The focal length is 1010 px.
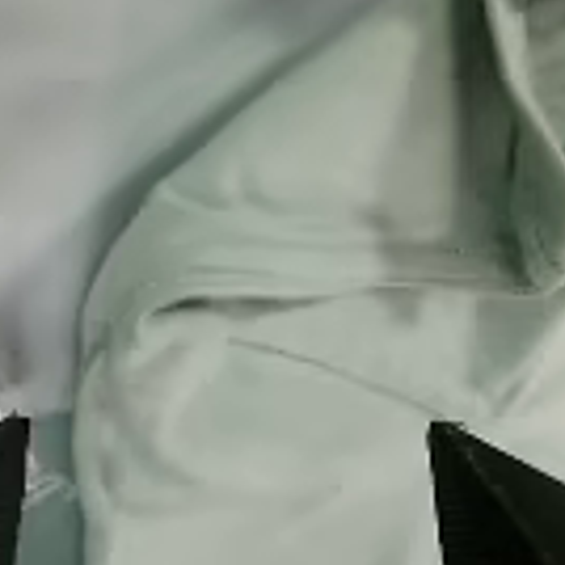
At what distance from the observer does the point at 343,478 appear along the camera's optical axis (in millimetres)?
292

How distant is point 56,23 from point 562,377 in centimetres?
26.5

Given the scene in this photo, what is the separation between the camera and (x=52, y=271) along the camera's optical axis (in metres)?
0.180

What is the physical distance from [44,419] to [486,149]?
0.127 m

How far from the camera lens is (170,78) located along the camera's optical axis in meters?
0.181

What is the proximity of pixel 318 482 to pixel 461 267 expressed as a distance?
7.3 cm

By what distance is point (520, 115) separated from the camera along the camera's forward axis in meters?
0.224

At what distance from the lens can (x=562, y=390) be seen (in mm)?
378

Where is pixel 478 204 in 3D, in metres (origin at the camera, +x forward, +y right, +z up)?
(0.258, 0.049, 0.020)

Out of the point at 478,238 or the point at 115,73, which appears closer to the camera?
the point at 115,73

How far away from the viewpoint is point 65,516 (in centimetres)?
21.2

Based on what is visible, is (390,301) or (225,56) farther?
(390,301)

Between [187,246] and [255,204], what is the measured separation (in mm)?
18

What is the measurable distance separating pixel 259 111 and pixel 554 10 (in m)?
0.080

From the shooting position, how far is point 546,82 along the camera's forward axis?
0.796ft

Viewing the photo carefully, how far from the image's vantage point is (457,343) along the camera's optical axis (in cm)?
30.6

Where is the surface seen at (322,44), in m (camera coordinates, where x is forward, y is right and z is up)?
(0.204, 0.008, 0.048)

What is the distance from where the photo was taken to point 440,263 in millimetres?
259

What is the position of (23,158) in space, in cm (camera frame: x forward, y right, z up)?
(16.5, -4.3, 2.0)

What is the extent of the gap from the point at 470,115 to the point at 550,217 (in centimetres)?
3.1

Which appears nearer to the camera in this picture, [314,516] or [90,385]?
[90,385]
